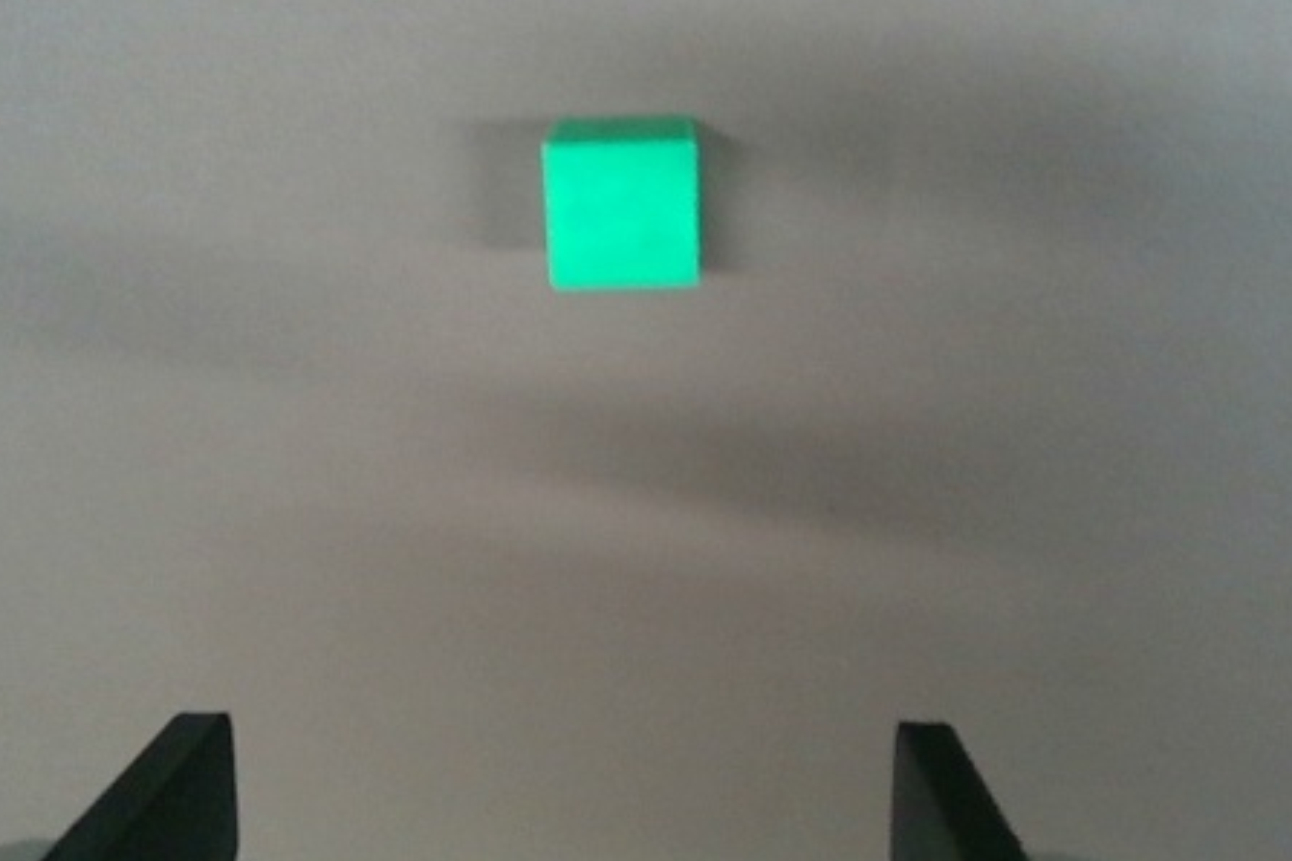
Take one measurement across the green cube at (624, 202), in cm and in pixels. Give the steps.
True size ≈ 3.4 cm
Edges: (544, 202), (698, 202)
Size in the image = 698 − 544 = 154 px
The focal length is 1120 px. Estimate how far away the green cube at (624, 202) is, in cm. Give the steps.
Depth = focal length × true size ÷ size in the image = 1120 × 3.4 ÷ 154 = 24.7 cm
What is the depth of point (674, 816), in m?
0.369
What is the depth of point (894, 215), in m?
0.291
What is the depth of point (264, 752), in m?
0.366
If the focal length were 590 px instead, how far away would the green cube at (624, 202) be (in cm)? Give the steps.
Depth = focal length × true size ÷ size in the image = 590 × 3.4 ÷ 154 = 13.0 cm
